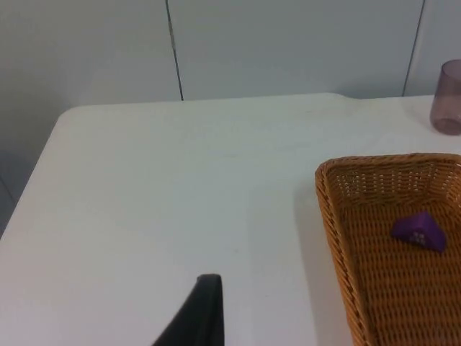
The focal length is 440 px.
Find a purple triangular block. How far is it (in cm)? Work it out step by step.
Pixel: (418, 228)
Opposite edges: (417, 243), (426, 212)
Size in pixels = √((426 − 417)² + (243 − 212)²) = 32 px
Real size ≈ 3.9 cm
Distance from the camera = focal length × real size / size in pixels = 440 × 3.9 / 32 = 53.6 cm
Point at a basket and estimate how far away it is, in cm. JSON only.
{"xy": [400, 287], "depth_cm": 48.9}
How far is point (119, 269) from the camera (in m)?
0.535
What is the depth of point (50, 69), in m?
0.789
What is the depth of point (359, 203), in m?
0.589
